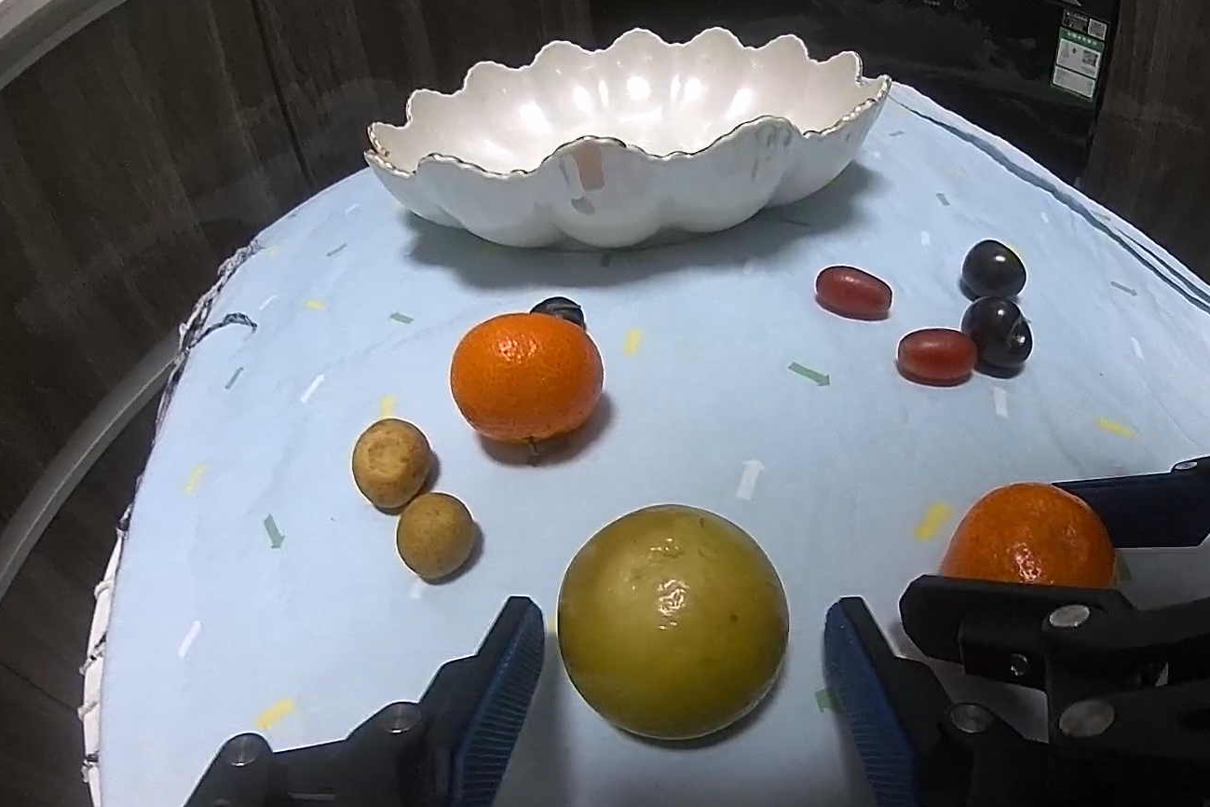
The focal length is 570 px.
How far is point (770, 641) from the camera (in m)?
0.101
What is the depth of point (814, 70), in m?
0.298
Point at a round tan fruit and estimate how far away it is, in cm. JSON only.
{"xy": [672, 623], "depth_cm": 9.3}
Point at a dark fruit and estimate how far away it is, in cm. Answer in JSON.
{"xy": [993, 270], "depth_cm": 20.3}
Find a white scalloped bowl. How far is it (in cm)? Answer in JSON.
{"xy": [620, 143], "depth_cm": 17.2}
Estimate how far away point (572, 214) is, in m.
0.203
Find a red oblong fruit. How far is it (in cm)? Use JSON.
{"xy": [935, 354], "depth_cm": 17.9}
